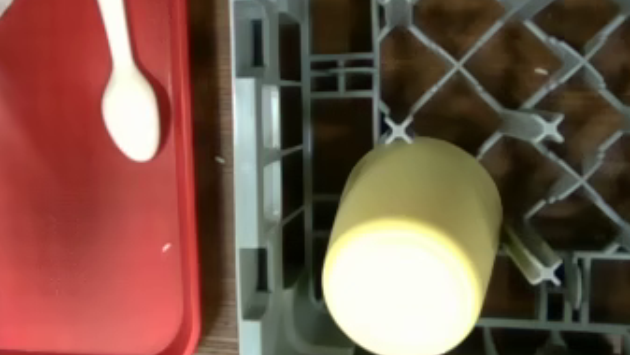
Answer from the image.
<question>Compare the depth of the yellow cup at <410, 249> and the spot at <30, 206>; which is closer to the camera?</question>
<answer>The yellow cup at <410, 249></answer>
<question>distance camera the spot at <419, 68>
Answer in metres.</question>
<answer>0.313 metres</answer>
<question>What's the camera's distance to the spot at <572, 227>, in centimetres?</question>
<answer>31.2 centimetres</answer>
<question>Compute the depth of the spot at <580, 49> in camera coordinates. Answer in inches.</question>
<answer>11.9 inches</answer>
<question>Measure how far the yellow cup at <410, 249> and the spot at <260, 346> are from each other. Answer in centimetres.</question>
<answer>7.3 centimetres</answer>
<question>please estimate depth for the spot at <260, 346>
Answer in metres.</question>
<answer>0.241 metres</answer>
